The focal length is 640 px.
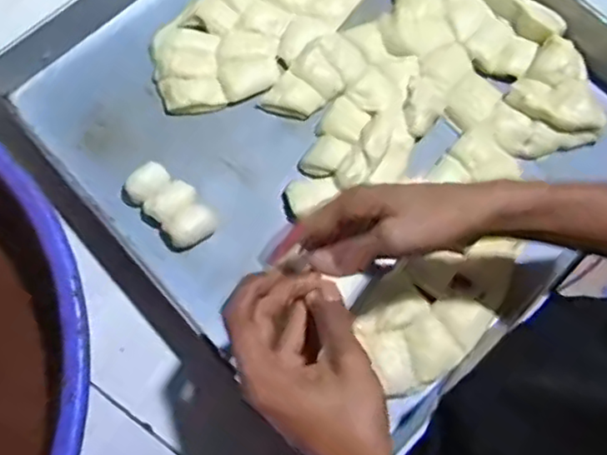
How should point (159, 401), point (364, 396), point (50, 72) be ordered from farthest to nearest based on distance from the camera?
point (50, 72) > point (159, 401) > point (364, 396)

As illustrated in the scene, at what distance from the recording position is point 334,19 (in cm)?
61.8

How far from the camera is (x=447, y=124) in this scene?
0.60 metres

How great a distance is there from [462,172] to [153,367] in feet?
1.04

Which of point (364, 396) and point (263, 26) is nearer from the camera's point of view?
point (364, 396)

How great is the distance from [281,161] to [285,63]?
9.9cm

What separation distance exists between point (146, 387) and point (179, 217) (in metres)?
0.14

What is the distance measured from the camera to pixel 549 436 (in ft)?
1.44

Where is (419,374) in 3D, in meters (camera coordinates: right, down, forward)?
(0.091, 0.115, 0.541)

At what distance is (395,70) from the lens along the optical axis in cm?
60.6

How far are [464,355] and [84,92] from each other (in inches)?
16.05

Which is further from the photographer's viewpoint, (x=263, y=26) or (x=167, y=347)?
(x=263, y=26)

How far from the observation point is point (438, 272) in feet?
1.82

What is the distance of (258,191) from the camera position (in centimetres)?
58.3

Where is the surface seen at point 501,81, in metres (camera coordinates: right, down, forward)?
(0.187, -0.140, 0.619)

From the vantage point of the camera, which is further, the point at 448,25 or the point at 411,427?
the point at 448,25

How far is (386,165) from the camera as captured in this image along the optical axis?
0.59 m

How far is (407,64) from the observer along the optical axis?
60.7 centimetres

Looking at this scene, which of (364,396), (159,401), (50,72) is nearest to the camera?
(364,396)

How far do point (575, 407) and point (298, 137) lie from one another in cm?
30.1

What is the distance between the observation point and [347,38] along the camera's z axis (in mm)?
613

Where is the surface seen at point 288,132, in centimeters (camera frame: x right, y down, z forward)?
(-1.4, -8.8, 59.0)

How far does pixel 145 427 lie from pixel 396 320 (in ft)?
0.72
